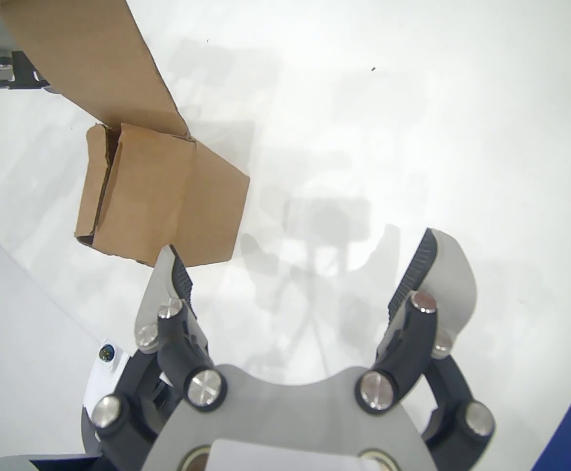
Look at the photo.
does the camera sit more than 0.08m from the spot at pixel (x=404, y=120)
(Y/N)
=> Y
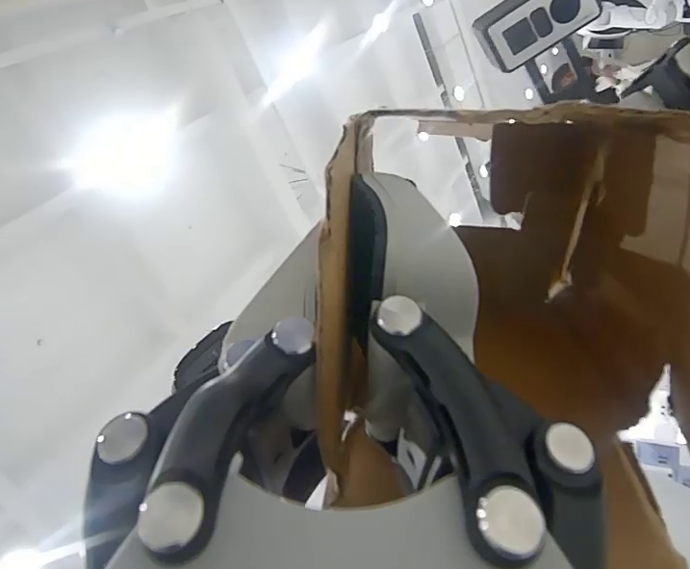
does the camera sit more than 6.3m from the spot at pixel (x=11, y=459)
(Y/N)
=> N
